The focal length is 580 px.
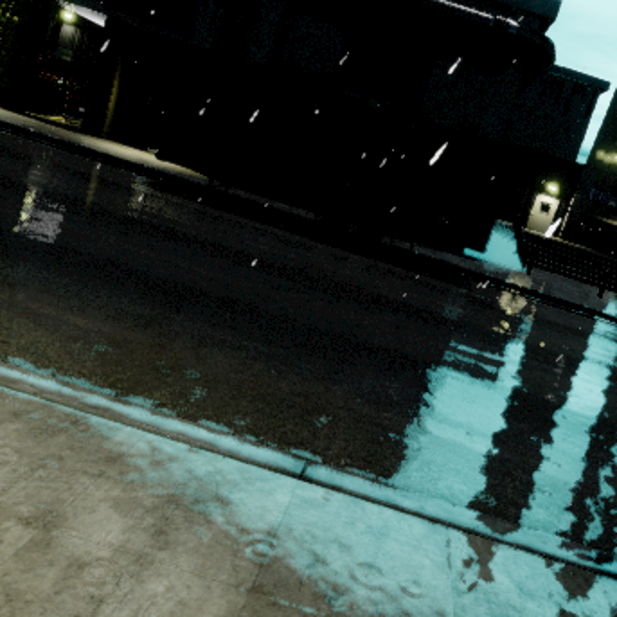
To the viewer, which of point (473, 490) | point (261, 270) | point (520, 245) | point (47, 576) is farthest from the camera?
point (520, 245)

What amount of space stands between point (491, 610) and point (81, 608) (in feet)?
8.03

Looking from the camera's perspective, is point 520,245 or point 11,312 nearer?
point 11,312

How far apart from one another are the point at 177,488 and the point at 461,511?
89.3 inches

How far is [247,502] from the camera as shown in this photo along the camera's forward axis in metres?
4.39

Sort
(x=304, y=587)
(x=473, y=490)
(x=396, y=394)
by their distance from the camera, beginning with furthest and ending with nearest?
1. (x=396, y=394)
2. (x=473, y=490)
3. (x=304, y=587)

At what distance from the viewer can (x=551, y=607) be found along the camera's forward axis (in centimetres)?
399

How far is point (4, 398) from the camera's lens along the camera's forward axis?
4.99 metres

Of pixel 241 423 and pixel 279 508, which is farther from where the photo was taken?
pixel 241 423

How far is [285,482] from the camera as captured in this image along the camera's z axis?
15.5 feet

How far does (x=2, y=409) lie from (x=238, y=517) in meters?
2.00

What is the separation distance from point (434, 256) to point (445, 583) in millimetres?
17128

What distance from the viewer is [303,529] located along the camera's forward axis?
167 inches

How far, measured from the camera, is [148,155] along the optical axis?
2496cm

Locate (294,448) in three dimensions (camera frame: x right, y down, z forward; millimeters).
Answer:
(-84, 1328, 5792)

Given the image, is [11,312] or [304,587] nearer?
[304,587]

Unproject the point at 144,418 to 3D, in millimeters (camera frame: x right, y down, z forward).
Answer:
(-1276, 870, 5125)

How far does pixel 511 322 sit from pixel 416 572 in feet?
36.7

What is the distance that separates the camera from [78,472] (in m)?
4.32

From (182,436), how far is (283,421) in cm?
148

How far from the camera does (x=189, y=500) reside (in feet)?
14.0

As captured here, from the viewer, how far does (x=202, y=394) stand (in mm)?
6409

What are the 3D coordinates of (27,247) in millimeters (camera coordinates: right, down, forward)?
(-4175, -995, 9691)
